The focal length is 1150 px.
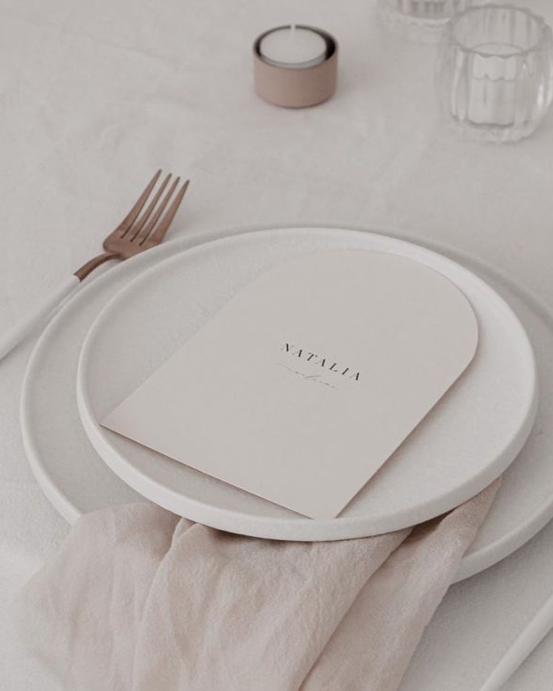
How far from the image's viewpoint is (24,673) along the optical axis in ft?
2.35

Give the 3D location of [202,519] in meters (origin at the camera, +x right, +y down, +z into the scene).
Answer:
(-0.04, 0.10, 0.64)

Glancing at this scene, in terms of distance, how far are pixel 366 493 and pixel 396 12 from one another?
0.68 m

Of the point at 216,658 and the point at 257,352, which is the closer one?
the point at 216,658

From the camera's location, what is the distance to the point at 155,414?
0.71m

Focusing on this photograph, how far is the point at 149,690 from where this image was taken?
61 centimetres

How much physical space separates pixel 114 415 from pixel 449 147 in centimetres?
47

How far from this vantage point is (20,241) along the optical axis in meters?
0.94

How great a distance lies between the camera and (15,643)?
0.72 m

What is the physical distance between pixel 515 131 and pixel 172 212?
1.06 feet

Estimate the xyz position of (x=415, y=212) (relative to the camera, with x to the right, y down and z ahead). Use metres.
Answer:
(0.12, -0.11, 0.97)

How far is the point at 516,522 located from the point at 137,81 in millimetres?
660

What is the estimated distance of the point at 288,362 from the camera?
2.43 feet

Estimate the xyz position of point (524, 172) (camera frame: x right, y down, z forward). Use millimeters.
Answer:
(216, -150, 1003)

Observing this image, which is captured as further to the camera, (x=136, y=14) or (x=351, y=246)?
(x=136, y=14)

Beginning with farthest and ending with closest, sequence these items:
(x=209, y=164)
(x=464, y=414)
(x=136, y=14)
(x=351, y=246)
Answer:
(x=136, y=14)
(x=209, y=164)
(x=351, y=246)
(x=464, y=414)

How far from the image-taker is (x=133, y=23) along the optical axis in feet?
4.00

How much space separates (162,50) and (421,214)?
1.22 ft

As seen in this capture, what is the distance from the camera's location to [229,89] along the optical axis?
3.68 ft

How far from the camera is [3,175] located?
1019 mm

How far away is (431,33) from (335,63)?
0.15m

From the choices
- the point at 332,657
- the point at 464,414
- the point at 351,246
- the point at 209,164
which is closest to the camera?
the point at 332,657

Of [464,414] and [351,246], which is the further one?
[351,246]
